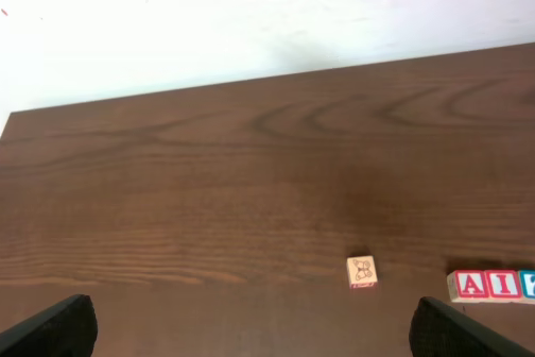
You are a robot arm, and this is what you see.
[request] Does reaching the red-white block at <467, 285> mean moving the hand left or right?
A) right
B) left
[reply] A
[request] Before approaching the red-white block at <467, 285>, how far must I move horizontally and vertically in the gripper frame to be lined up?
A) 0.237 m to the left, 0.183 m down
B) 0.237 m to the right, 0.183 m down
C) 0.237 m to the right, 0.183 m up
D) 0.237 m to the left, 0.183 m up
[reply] B
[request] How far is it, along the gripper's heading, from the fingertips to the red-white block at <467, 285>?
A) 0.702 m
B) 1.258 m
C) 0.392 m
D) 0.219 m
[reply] D
